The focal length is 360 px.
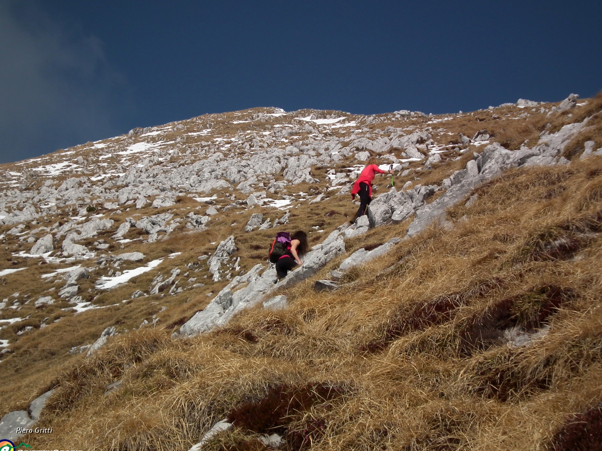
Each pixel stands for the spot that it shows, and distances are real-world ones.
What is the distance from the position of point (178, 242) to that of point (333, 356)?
31990 millimetres

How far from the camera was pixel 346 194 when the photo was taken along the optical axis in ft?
128

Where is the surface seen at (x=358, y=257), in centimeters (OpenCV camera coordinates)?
(174, 97, 1078)

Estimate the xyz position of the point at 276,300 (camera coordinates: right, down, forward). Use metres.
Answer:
(-0.64, 1.95, 9.21)

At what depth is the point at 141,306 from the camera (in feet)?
71.1

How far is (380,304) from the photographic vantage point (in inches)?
260

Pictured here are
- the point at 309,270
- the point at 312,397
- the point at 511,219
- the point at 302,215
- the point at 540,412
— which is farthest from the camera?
the point at 302,215

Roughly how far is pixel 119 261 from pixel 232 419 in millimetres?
31783

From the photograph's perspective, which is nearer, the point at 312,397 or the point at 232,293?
the point at 312,397

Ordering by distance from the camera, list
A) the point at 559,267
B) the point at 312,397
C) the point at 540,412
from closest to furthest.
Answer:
the point at 540,412
the point at 312,397
the point at 559,267

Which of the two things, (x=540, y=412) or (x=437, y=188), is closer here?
(x=540, y=412)

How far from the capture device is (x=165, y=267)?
2838cm

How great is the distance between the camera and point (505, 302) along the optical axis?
490cm

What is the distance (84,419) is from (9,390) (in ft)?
37.6

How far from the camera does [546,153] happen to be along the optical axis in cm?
1206

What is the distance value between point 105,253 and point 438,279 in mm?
37764

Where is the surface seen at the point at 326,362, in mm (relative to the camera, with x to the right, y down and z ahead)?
(394, 2096, 5391)

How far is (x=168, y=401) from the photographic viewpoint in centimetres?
496

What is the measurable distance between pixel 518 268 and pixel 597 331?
2054 mm

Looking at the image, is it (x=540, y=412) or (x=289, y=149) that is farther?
(x=289, y=149)

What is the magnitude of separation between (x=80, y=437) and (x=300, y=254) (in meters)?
8.20

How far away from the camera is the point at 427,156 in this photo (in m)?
48.3

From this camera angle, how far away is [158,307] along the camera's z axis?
66.2 ft
